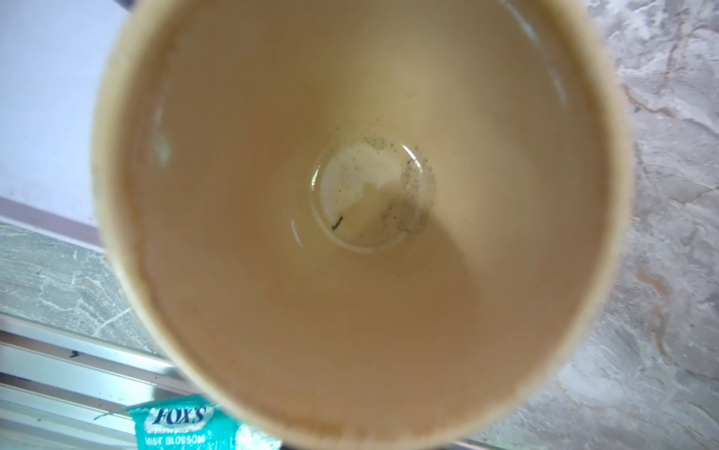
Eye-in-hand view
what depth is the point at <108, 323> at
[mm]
Somewhere near 174 mm.
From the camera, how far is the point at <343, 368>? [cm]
Depth: 6.4 cm.
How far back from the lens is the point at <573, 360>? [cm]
Approximately 18.2 cm.
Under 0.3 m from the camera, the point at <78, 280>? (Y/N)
Y
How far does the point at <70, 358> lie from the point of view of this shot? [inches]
The camera is 7.0 in from the point at <70, 358>.
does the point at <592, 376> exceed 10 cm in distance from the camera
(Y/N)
Y
